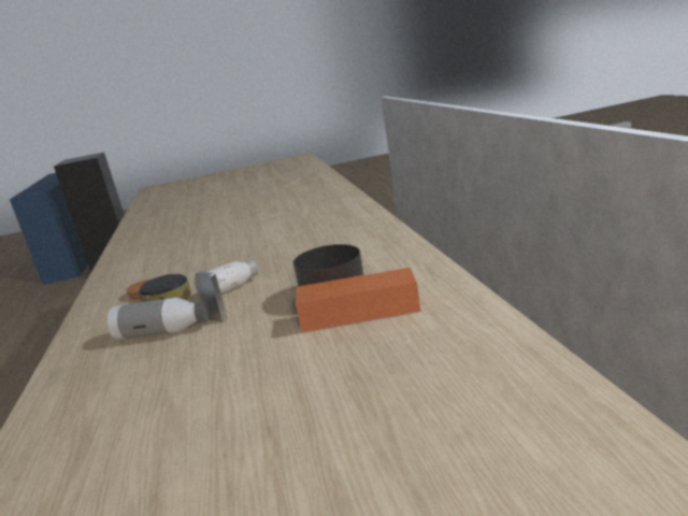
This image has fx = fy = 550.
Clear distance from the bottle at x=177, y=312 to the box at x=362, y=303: 0.146 meters
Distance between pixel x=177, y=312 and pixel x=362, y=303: 0.280 meters
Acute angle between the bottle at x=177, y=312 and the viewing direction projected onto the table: 84°
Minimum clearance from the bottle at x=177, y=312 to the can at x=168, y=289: 0.057 meters
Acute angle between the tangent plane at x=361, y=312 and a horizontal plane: 90°
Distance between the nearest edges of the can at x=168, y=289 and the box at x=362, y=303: 0.248 meters
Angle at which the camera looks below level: 21°
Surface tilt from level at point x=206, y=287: 90°
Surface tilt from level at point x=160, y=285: 1°
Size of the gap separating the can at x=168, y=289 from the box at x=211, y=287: 0.100 meters
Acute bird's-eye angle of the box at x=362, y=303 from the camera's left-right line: 3°
